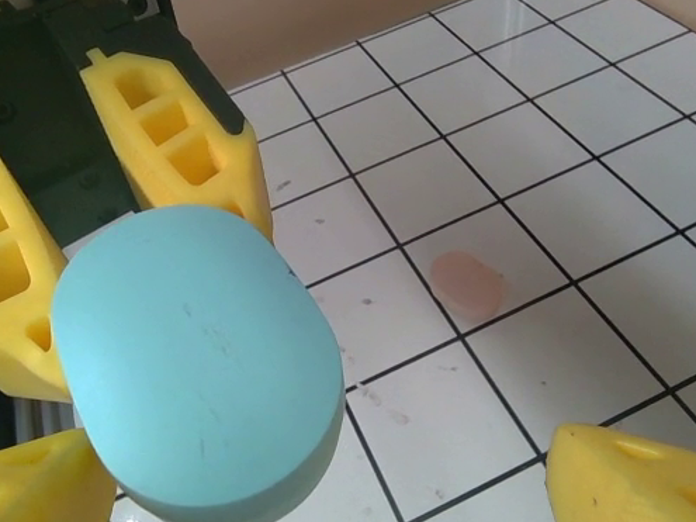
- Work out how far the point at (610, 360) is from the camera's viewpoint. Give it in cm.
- 39.9 cm
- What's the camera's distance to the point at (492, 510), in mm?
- 352 mm
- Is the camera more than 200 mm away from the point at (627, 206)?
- yes
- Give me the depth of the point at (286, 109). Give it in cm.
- 61.8 cm
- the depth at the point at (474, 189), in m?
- 0.510 m
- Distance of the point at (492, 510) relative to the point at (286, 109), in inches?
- 17.7 in
